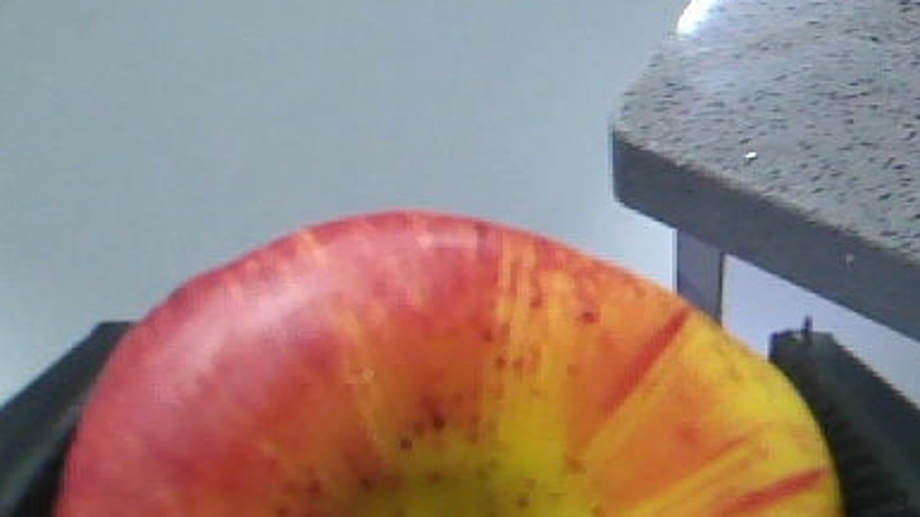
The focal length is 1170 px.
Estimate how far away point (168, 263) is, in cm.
140.4
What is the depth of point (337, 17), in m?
1.633
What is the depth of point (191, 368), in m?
0.089
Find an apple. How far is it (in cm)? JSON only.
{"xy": [415, 470], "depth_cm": 8.8}
